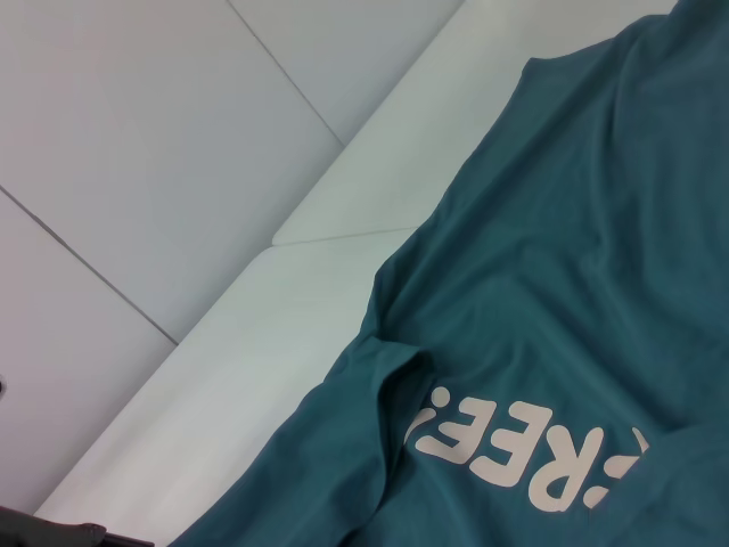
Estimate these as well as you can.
How far is the spot at pixel <500, 100> from the lettering located at <513, 450> in cm?

49.5

i need the depth for the spot at pixel <472, 41>
(Unit: cm)

101.0

Tell me which of the spot at pixel <453, 235> and the lettering located at <513, 450> is more distant from the lens.

spot at pixel <453, 235>

what is distance of the spot at pixel <622, 168> to the camera
(Unit: cm)

51.9

